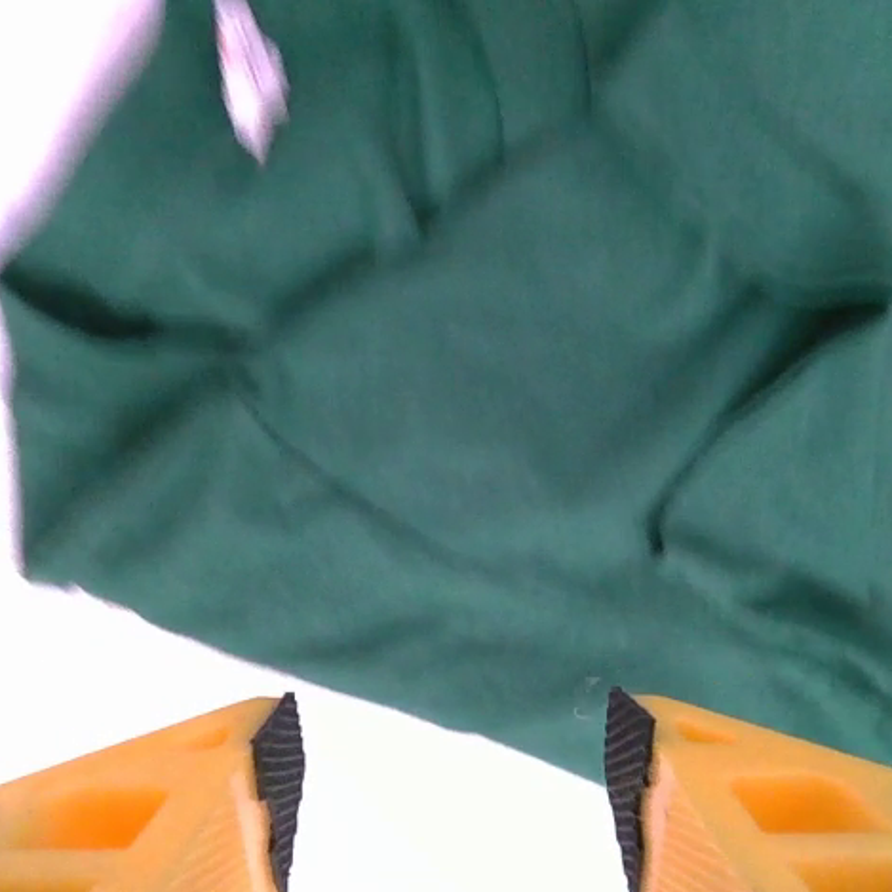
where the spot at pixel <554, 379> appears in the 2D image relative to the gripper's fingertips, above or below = above
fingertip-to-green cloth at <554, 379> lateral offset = 2.9 centimetres to the right
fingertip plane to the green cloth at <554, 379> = 12.7 centimetres
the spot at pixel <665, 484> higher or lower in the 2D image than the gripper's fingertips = higher
